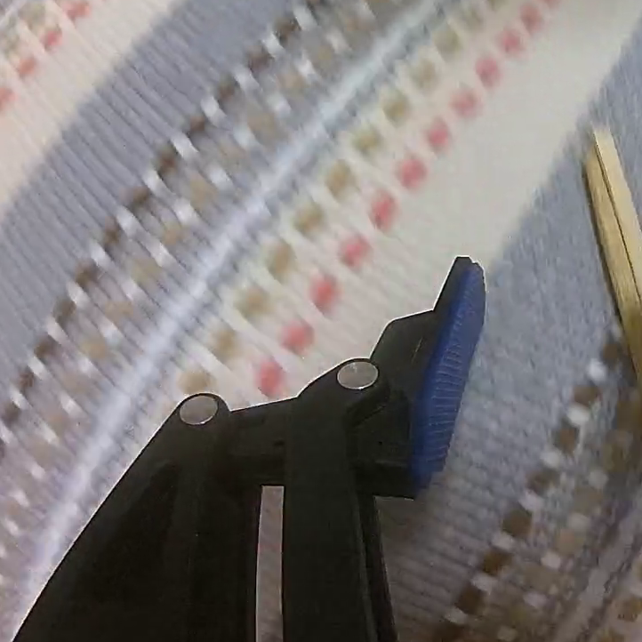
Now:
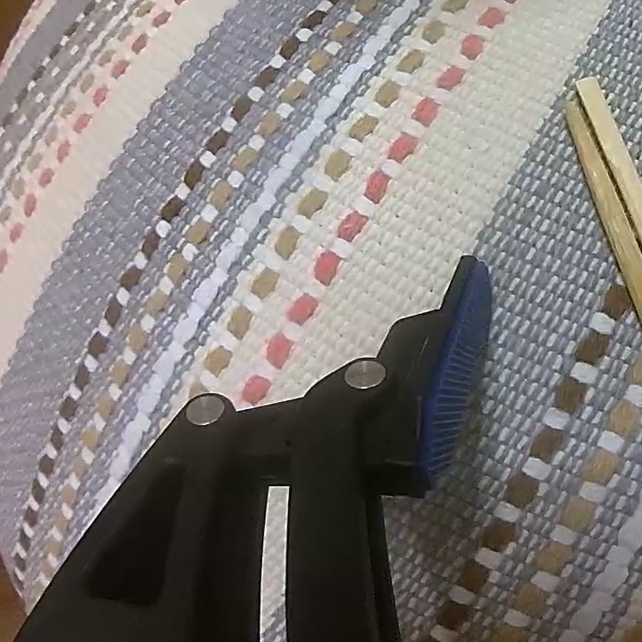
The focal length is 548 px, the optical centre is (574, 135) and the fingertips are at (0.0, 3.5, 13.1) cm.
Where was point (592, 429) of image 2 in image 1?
[583, 465]
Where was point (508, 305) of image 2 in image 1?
[509, 348]
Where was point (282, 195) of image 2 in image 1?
[273, 203]
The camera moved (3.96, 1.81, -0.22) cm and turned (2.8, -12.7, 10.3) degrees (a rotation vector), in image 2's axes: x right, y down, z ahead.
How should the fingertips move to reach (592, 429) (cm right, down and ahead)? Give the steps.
Same point in image 1: (583, 465)
Lens distortion: significant, but it mostly cancels in the depth
With the camera's turn undone = (583, 465) rotated by (-2.8, 12.7, -10.3) degrees = (776, 499)
Disparity in x = 776 − 592 = 184 px
Pixels from centre = 776 − 574 = 202 px
Depth = (focal length × move right − pixels from centre × move ahead) / disparity = (548 × 3.96 − 202 × (-0.22)) / 184 = (2170.08 − (-44.44)) / 184 = 2214.52 / 184 = 12.0 cm
Right of the camera ≈ 0.4 cm
Down from the camera ≈ 7.2 cm
From the fingertips = (right, down, depth) − fingertips = (0.4, 7.2, 12.0) − (0.0, 3.5, 13.1) = (0.4, 3.7, -1.1) cm
Would the fingertips close on that exact spot? no
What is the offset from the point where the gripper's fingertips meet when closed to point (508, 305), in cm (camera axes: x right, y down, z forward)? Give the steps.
Same point in image 1: (509, 348)
Lens distortion: significant, but it mostly cancels in the depth
With the camera's turn undone = (509, 348) rotated by (-2.8, 12.7, -10.3) degrees = (673, 378)
Disparity in x = 673 − 508 = 165 px
Pixels from centre = 673 − 574 = 99 px
Depth = (focal length × move right − pixels from centre × move ahead) / disparity = (548 × 3.96 − 99 × (-0.22)) / 165 = (2170.08 − (-21.78)) / 165 = 2191.86 / 165 = 13.3 cm
Right of the camera ≈ -1.7 cm
Down from the camera ≈ 4.3 cm
From the fingertips = (right, down, depth) − fingertips = (-1.7, 4.3, 13.3) − (0.0, 3.5, 13.1) = (-1.7, 0.8, 0.2) cm
Would the fingertips close on that exact spot? yes
